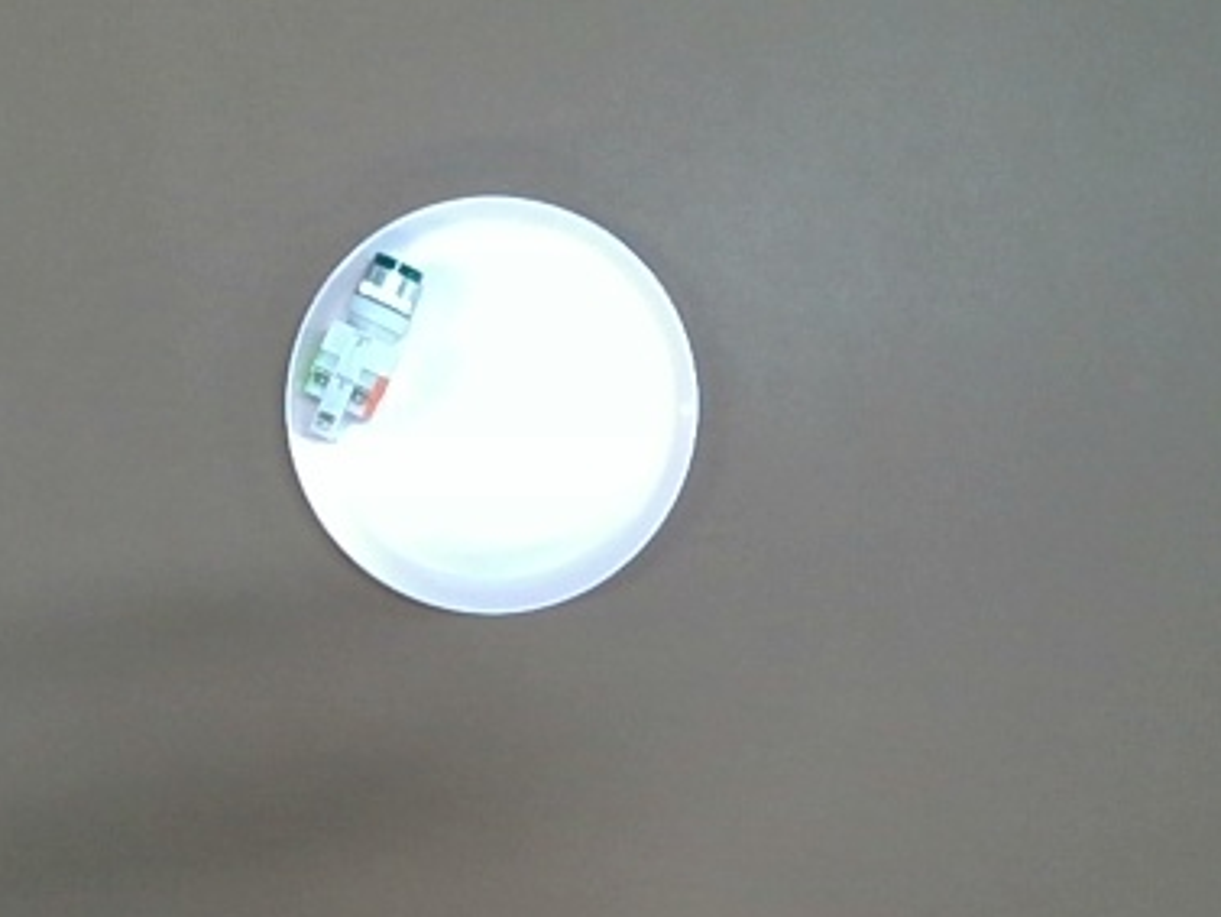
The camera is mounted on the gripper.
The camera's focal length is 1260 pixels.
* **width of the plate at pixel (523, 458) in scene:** 7.3 inches
